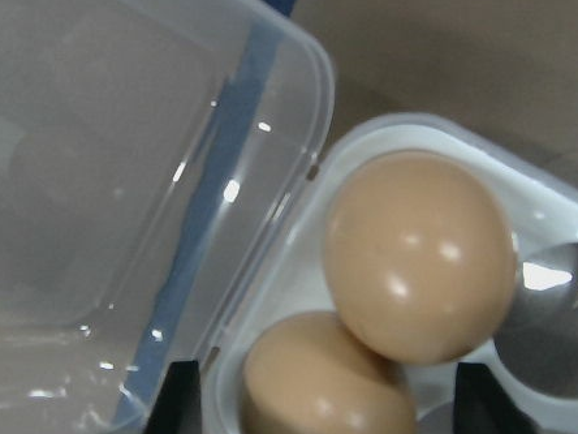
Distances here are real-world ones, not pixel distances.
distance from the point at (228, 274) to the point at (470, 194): 83 mm
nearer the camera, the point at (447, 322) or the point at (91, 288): the point at (447, 322)
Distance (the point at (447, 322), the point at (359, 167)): 41 mm
